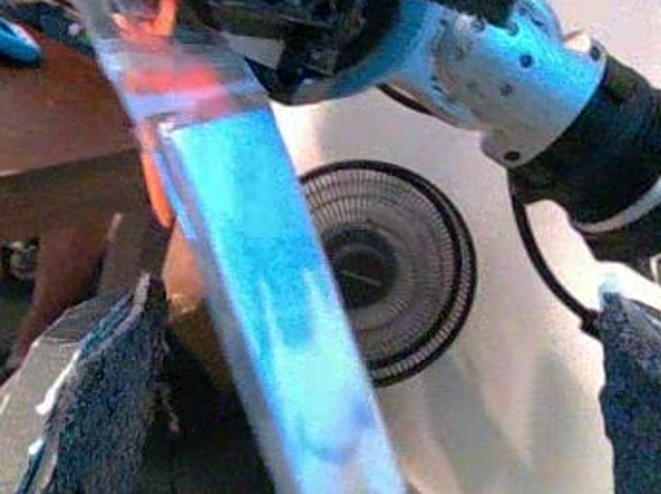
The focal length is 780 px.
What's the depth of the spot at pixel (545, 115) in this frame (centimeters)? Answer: 26
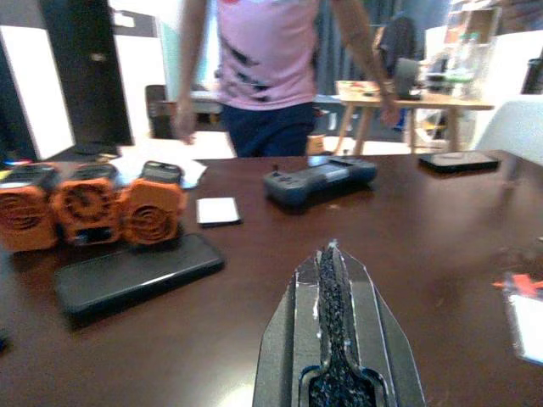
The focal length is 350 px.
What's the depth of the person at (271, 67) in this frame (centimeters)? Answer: 91
